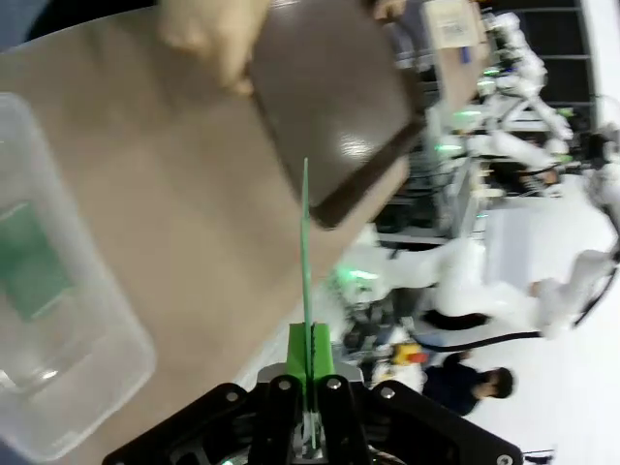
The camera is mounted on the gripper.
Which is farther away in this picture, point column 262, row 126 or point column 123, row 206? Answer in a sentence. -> Of the two, point column 262, row 126 and point column 123, row 206, the farther is point column 262, row 126.
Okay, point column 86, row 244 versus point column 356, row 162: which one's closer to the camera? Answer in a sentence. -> Comparing point column 86, row 244 and point column 356, row 162, the smaller distance from the camera belongs to point column 86, row 244.
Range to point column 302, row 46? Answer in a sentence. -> The z-distance from the camera to point column 302, row 46 is 38.2 cm.
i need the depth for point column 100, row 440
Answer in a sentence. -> The camera is separated from point column 100, row 440 by 36.5 cm.
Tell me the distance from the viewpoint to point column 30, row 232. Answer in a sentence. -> Measured from the camera, point column 30, row 232 is 30.1 cm away.
